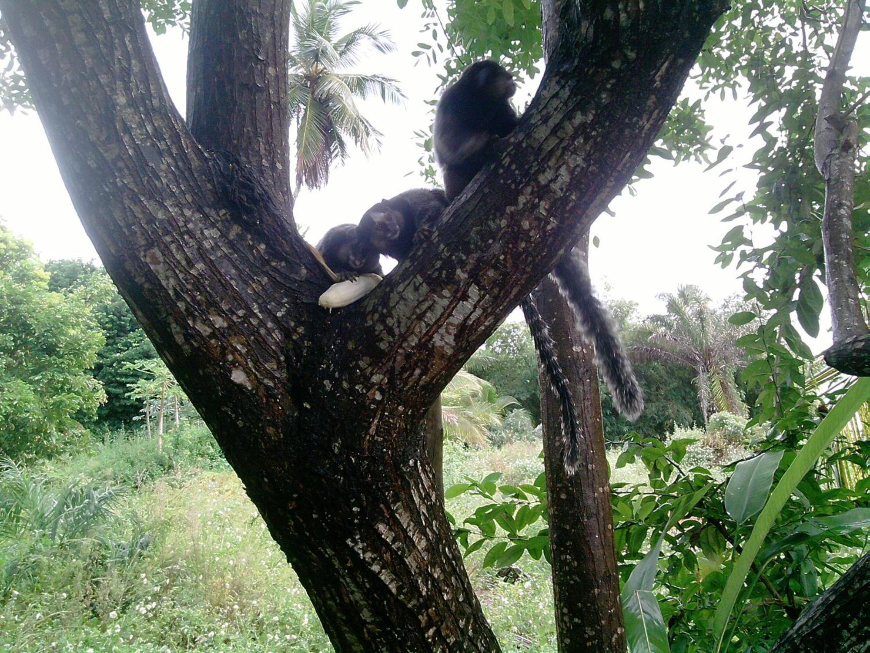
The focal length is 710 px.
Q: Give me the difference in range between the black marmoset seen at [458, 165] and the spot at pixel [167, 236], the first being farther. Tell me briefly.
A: 23.4 cm, approximately.
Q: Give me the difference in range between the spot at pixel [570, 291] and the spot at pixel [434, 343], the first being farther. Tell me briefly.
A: 20.8 cm, approximately.
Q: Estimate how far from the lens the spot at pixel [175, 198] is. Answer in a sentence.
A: I'd estimate 65.3 cm.
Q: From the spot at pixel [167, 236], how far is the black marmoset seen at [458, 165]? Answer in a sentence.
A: I'd say 37.8 cm.
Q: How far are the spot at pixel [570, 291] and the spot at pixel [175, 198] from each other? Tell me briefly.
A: Looks like 44.7 cm.
